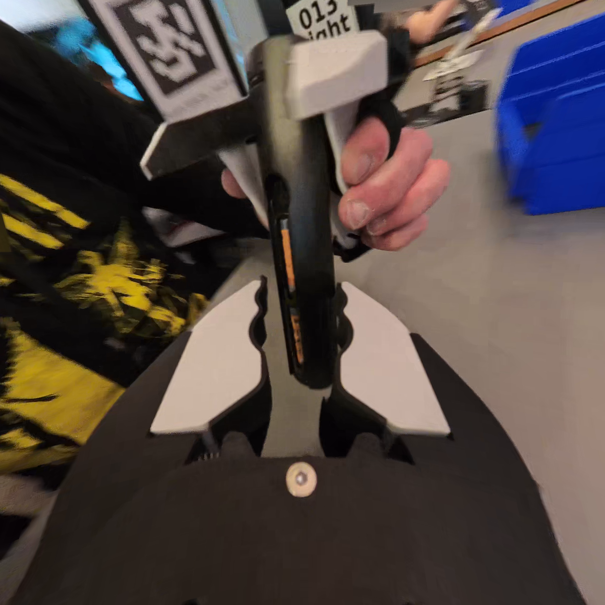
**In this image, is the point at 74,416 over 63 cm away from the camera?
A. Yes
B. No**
B. No

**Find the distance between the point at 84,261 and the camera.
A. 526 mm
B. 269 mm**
B. 269 mm

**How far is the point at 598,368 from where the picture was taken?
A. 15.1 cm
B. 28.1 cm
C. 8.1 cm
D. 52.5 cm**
A. 15.1 cm

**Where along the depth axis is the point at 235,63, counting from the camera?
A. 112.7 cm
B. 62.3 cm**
B. 62.3 cm

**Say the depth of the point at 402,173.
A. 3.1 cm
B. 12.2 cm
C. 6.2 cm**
B. 12.2 cm

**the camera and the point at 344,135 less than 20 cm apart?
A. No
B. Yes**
B. Yes

